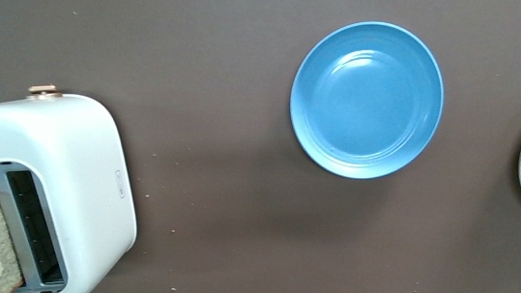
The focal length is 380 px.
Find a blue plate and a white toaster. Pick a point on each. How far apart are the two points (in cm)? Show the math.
Blue plate: pixel (366, 96), depth ≈ 50.0 cm
White toaster: pixel (46, 149), depth ≈ 36.1 cm
Gap in the image plane ≈ 35.5 cm
Depth gap = 50.0 − 36.1 = 13.9 cm
Distance = √(gap in the image plane² + depth gap²) = √(35.5² + 13.9²) = 38.1 cm
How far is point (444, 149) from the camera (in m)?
0.531
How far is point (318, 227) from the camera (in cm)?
56.7
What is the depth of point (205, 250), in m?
0.576
